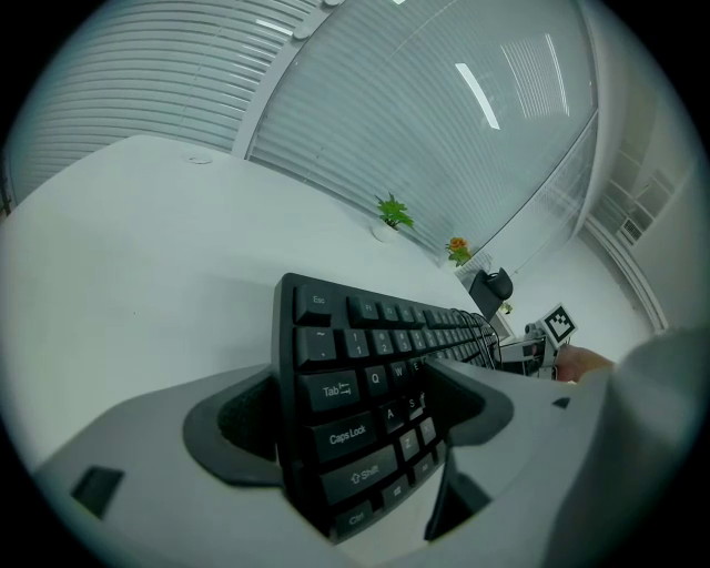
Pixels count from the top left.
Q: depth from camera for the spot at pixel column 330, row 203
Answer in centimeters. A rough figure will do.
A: 39
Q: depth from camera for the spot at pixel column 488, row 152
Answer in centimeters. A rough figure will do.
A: 39
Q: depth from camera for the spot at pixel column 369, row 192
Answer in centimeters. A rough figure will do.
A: 44
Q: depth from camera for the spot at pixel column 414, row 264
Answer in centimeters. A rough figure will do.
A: 48
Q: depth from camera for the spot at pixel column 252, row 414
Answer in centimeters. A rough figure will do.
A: 6
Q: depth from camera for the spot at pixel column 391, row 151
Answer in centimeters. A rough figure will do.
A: 36
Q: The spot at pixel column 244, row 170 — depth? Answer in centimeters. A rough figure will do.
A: 26
